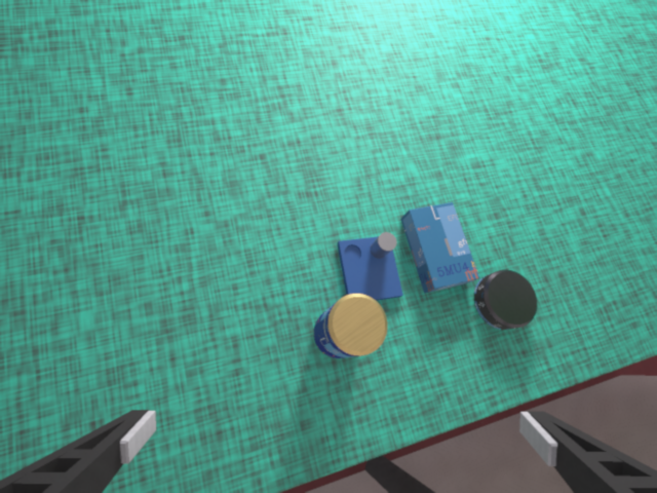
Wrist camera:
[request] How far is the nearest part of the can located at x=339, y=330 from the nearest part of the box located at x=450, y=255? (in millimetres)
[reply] 112 millimetres
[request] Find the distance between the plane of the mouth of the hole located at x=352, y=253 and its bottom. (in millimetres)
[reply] 4 millimetres
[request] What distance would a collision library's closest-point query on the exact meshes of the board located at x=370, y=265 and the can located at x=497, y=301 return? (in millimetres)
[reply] 114 millimetres
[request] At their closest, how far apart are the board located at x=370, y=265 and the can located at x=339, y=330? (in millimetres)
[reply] 10 millimetres
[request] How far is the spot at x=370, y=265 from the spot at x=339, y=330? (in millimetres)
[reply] 166 millimetres
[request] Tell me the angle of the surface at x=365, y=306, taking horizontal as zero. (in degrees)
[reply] 0°
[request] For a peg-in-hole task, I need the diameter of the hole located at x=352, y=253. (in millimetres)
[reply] 25 millimetres
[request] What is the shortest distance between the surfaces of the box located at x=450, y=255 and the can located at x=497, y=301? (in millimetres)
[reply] 12 millimetres
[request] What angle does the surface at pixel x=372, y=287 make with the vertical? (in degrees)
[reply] 90°
